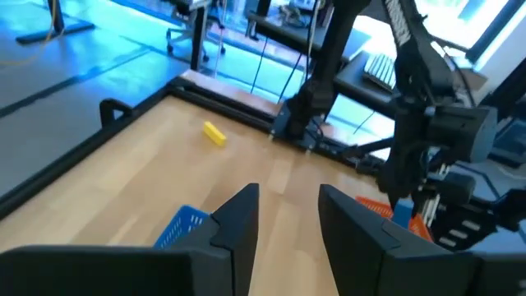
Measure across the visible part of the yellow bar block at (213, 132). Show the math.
Real size ≈ 7.4 cm
Opposite edges: (204, 123), (224, 143)
Size in the image = √((224 - 204)² + (143 - 123)²) = 28 px
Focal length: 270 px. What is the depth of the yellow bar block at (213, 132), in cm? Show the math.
Depth = focal length × real size / size in the image = 270 × 7.4 / 28 = 71.4 cm
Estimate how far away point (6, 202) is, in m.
0.394
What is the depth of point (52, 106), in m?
1.851
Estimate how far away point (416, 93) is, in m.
0.420
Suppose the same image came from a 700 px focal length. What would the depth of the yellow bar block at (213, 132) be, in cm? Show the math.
Depth = focal length × real size / size in the image = 700 × 7.4 / 28 = 185.0 cm
